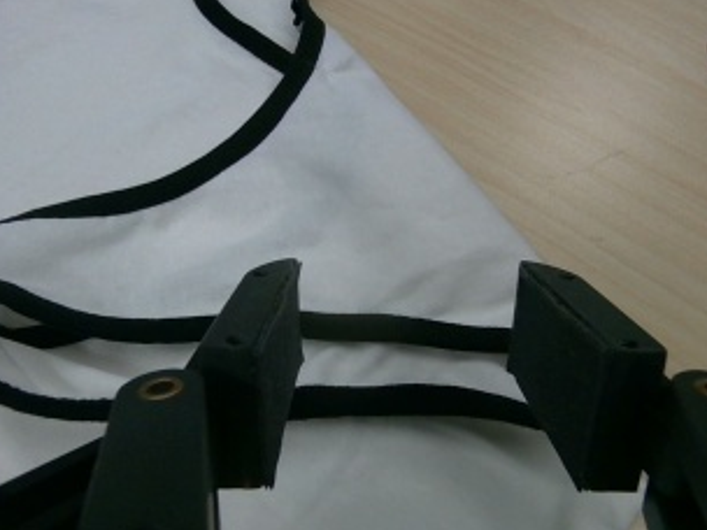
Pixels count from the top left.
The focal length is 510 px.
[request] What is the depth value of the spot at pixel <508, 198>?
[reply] About 7.2 in from the camera.
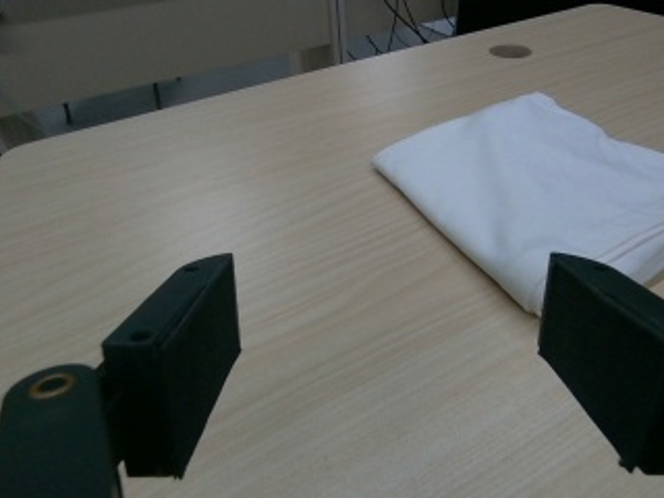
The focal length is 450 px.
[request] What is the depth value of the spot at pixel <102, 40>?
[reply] About 55.3 in from the camera.
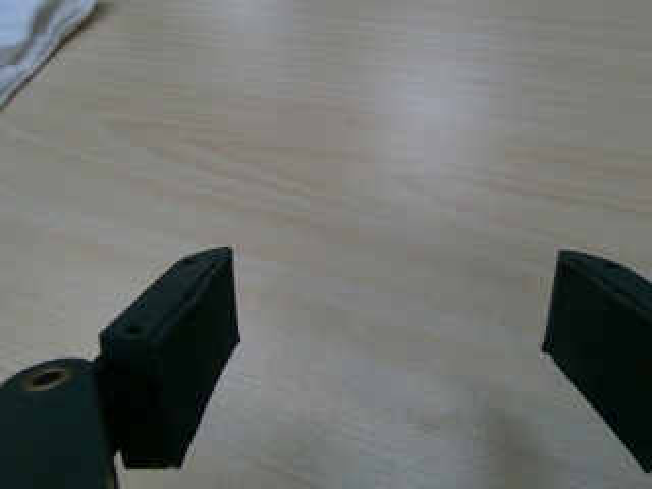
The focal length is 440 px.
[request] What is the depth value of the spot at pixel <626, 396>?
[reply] About 2.8 in from the camera.
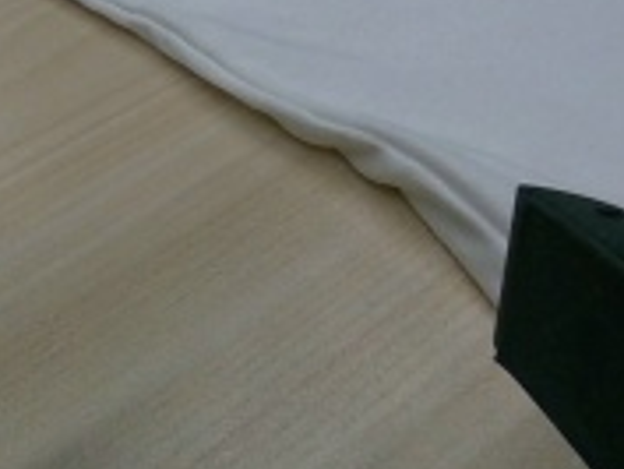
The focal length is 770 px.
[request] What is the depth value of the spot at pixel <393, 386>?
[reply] About 5.2 in from the camera.
